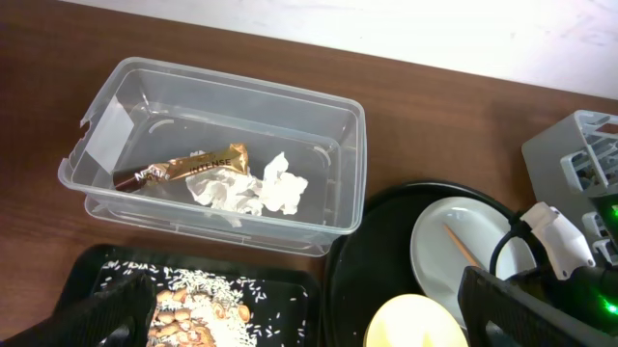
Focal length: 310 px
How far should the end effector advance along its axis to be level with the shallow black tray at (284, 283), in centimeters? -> 22.2 centimeters
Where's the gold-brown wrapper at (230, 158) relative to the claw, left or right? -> left
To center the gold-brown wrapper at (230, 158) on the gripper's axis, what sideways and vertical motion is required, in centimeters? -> left by 10.2 centimeters; down by 8.8 centimeters
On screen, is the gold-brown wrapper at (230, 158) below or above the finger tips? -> above
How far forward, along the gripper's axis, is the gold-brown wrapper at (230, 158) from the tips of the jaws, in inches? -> 11.9 inches
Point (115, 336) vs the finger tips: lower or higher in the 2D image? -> lower
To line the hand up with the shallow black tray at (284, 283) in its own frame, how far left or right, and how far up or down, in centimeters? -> left by 3.2 centimeters; down by 22.5 centimeters
